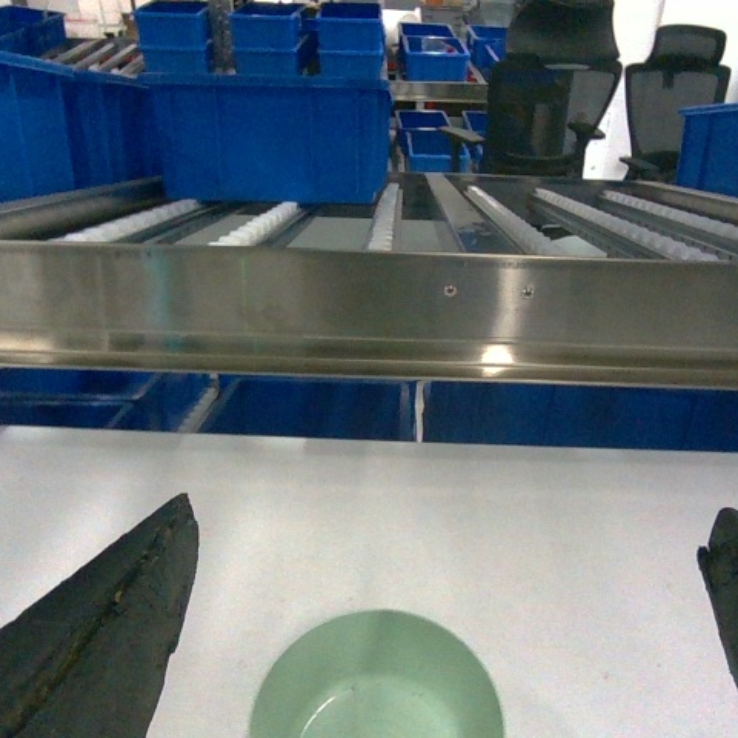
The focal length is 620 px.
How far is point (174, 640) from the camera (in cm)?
9.3
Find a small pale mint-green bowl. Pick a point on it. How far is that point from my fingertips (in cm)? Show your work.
Where the fingertips would meet: pixel (451, 518), depth ≈ 10.1 cm
Small pale mint-green bowl: pixel (375, 678), depth ≈ 35.1 cm
Ahead = object depth - fingertip depth = 35.1 - 10.1 = 25.0 cm
Right of the fingertips ≈ -2.1 cm
Down from the fingertips ≈ 14.9 cm
Total distance = √(ahead² + right² + down²) = √(25.0² + (-2.1)² + 14.9²) = 29.2 cm
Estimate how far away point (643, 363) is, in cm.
49.1
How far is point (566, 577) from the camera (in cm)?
42.6
